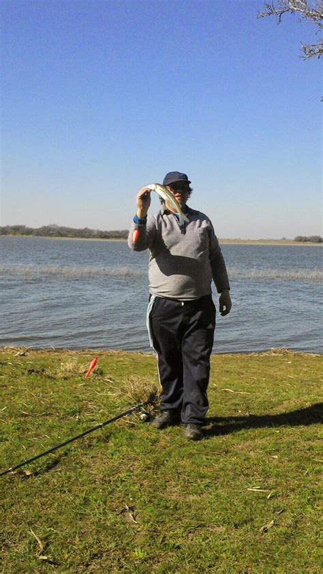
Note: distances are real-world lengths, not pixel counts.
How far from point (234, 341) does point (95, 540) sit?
1144cm

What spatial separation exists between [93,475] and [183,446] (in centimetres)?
95

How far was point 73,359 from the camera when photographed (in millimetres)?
8625

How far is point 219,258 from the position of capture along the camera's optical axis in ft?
17.5

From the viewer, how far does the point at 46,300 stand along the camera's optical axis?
72.3 feet

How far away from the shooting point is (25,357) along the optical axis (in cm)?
912

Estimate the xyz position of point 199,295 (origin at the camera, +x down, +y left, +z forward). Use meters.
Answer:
(0.08, -0.35, 5.05)

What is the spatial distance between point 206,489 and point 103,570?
114 centimetres

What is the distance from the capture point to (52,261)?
52781mm

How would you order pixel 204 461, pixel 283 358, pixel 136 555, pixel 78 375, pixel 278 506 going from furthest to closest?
pixel 283 358 → pixel 78 375 → pixel 204 461 → pixel 278 506 → pixel 136 555

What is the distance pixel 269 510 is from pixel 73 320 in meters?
14.1

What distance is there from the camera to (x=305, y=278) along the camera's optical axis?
4050cm

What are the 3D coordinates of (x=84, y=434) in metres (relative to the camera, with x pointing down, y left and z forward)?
(1.29, 0.68, 4.73)

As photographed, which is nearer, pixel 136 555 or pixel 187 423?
pixel 136 555

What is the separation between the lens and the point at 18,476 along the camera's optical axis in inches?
159

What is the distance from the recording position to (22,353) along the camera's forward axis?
9.50m

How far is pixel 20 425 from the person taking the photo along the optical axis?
16.3 ft

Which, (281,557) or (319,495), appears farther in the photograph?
(319,495)

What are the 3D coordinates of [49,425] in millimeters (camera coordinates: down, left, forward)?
(1280, 1037, 5012)

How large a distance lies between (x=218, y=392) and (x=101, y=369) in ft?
5.75

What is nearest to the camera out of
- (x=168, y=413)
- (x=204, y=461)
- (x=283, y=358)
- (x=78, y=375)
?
(x=204, y=461)

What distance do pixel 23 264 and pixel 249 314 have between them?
30.8 m

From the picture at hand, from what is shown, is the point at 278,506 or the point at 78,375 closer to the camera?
the point at 278,506
